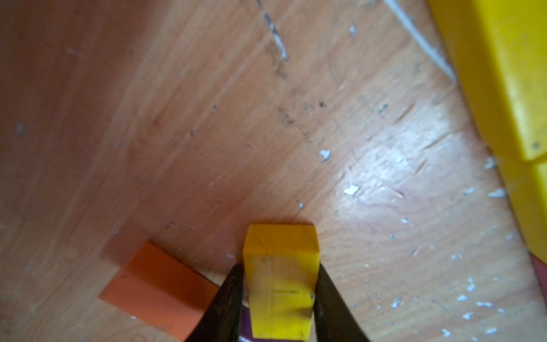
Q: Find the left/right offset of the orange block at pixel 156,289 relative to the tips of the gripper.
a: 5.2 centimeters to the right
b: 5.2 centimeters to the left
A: b
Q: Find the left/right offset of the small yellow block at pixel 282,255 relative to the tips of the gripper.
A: 0.2 centimeters to the right
